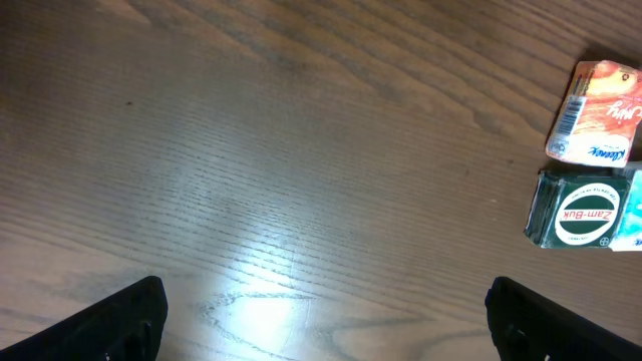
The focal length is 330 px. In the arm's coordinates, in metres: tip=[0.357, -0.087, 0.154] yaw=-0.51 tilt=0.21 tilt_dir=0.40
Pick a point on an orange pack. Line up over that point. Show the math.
Orange pack: at (600, 110)
Where the gripper would land: (294, 163)
Offset right in the picture ≈ 0.220 m
Offset up in the picture ≈ 0.044 m
Picture right, in the arm's axes = (cos(yaw), sin(yaw)) = (cos(-0.51), sin(-0.51)) = (0.873, -0.488)
Picture up, in the arm's axes = (-sin(yaw), cos(yaw)) = (0.488, 0.873)
Move = offset right × picture right + offset up × picture up = 0.220 × (0.873, -0.488) + 0.044 × (0.488, 0.873) = (0.214, -0.069) m
Target = tip + move = (0.357, -0.087) + (0.214, -0.069) = (0.571, -0.156) m
Length of the move = √(0.214² + (-0.069)²) = 0.225 m
Lined up before the move (within 0.02 m)? 0.225 ≥ 0.02, so no
